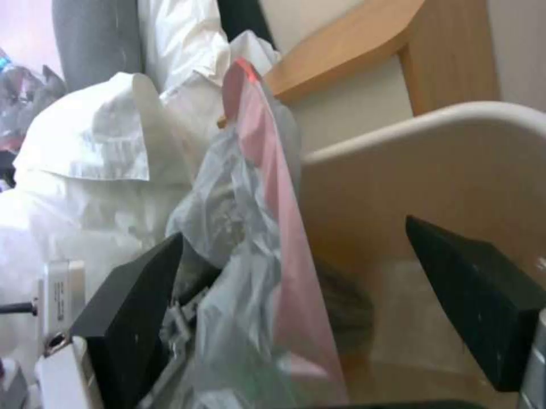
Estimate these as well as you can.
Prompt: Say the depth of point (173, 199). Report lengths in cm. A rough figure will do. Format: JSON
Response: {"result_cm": 50}

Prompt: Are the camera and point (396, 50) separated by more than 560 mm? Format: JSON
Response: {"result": false}

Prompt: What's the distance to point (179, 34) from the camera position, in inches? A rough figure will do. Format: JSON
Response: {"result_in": 26}

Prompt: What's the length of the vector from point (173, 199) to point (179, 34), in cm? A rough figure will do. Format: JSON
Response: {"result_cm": 34}

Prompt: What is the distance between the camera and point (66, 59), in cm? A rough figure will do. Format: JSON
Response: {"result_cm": 63}

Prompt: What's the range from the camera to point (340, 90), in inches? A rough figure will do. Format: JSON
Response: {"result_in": 14}

